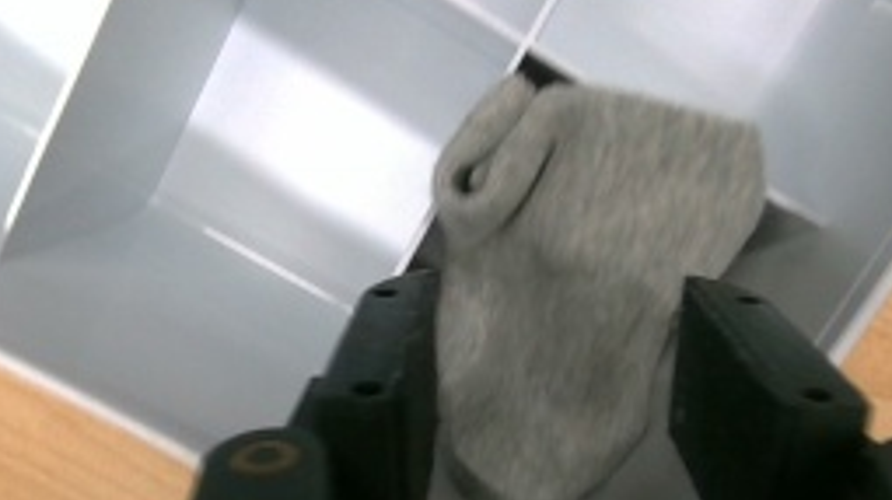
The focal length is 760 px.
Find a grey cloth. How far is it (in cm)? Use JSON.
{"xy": [596, 180], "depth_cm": 12.2}
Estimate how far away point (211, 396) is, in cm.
12.9
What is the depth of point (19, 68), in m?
0.174
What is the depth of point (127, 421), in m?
0.113
